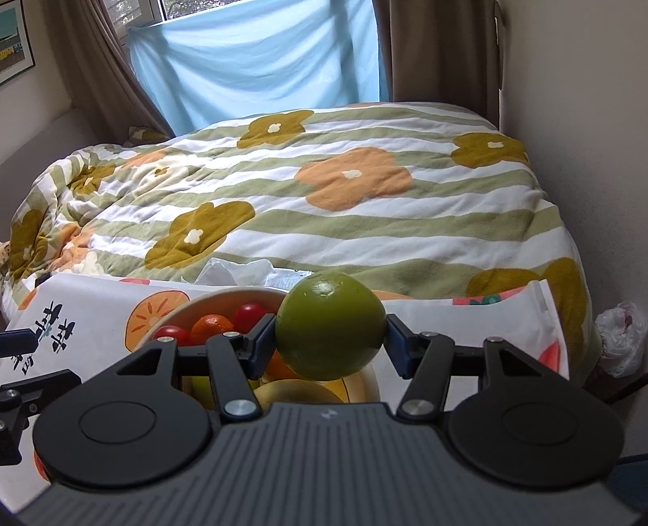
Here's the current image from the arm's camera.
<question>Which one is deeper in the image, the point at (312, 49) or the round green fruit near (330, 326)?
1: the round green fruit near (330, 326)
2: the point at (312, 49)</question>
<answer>2</answer>
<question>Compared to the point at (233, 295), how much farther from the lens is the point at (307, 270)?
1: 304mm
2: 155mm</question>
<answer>1</answer>
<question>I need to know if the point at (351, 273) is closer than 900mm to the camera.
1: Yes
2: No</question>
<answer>1</answer>
